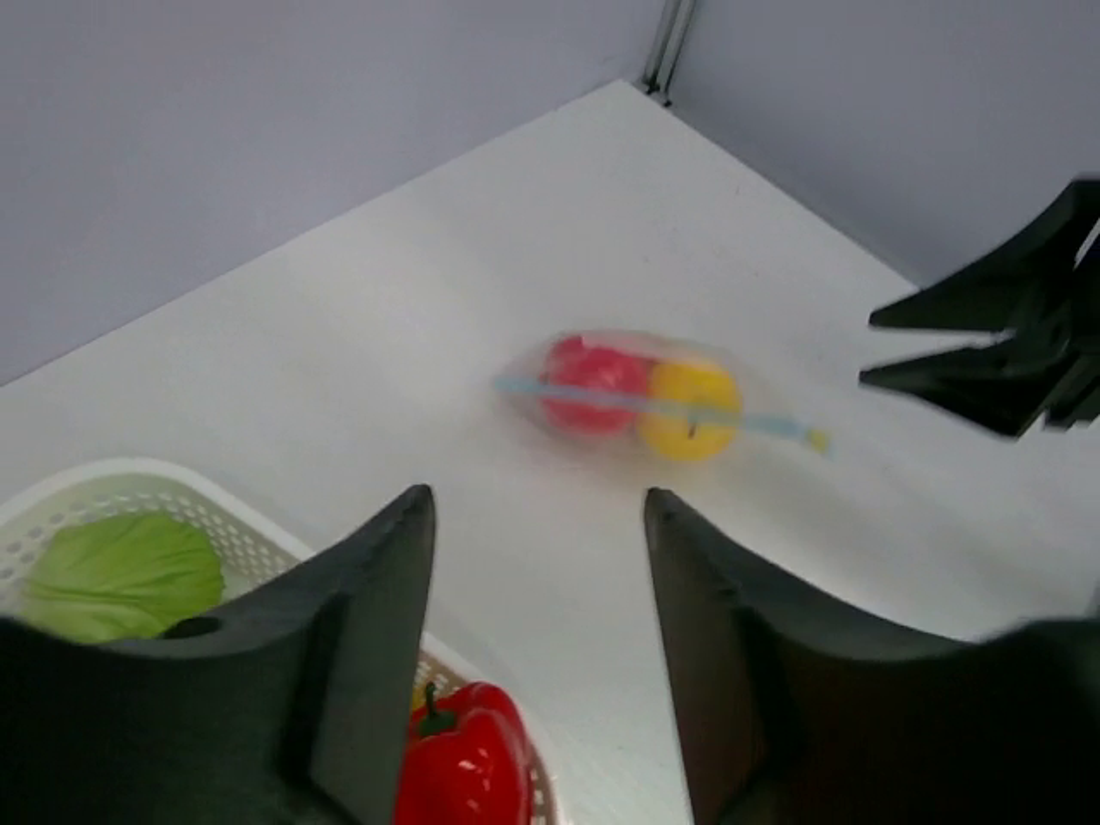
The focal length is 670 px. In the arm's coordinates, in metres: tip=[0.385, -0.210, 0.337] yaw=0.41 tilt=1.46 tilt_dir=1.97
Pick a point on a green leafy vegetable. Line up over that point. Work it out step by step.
Green leafy vegetable: pixel (117, 578)
Where the gripper would land: (477, 699)
Gap right in the image ≈ -0.192 m
Gap up in the image ≈ 0.056 m
Image right, in the arm's axes = (cos(yaw), sin(yaw)) = (cos(0.41), sin(0.41)) = (0.917, 0.399)
Image up, in the arm's axes = (-sin(yaw), cos(yaw)) = (-0.399, 0.917)
Move = gap right × image right + gap up × image up = -0.192 × (0.917, 0.399) + 0.056 × (-0.399, 0.917) = (-0.198, -0.025) m
New position = tip + move = (0.385, -0.210) + (-0.198, -0.025) = (0.187, -0.235) m
Distance to move = √((-0.198)² + (-0.025)²) = 0.200 m
Lined up before moving (within 0.02 m)? 0.200 ≥ 0.02, so no
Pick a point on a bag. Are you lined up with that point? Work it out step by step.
Bag: pixel (638, 401)
Where the gripper would land: (477, 699)
Gap right in the image ≈ 0.101 m
Gap up in the image ≈ 0.210 m
Image right, in the arm's axes = (cos(yaw), sin(yaw)) = (cos(0.41), sin(0.41)) = (0.917, 0.399)
Image up, in the arm's axes = (-sin(yaw), cos(yaw)) = (-0.399, 0.917)
Move = gap right × image right + gap up × image up = 0.101 × (0.917, 0.399) + 0.210 × (-0.399, 0.917) = (0.009, 0.233) m
New position = tip + move = (0.385, -0.210) + (0.009, 0.233) = (0.394, 0.023) m
Distance to move = √(0.009² + 0.233²) = 0.233 m
Lined up (within 0.02 m)? 0.233 ≥ 0.02, so no
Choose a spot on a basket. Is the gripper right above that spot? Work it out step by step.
Basket: pixel (103, 485)
Where the gripper would land: (477, 699)
Gap right in the image ≈ -0.219 m
Gap up in the image ≈ 0.110 m
Image right, in the arm's axes = (cos(yaw), sin(yaw)) = (cos(0.41), sin(0.41)) = (0.917, 0.399)
Image up, in the arm's axes = (-sin(yaw), cos(yaw)) = (-0.399, 0.917)
Move = gap right × image right + gap up × image up = -0.219 × (0.917, 0.399) + 0.110 × (-0.399, 0.917) = (-0.245, 0.013) m
New position = tip + move = (0.385, -0.210) + (-0.245, 0.013) = (0.140, -0.197) m
Distance to move = √((-0.245)² + 0.013²) = 0.245 m
Lined up (within 0.02 m)? 0.245 ≥ 0.02, so no
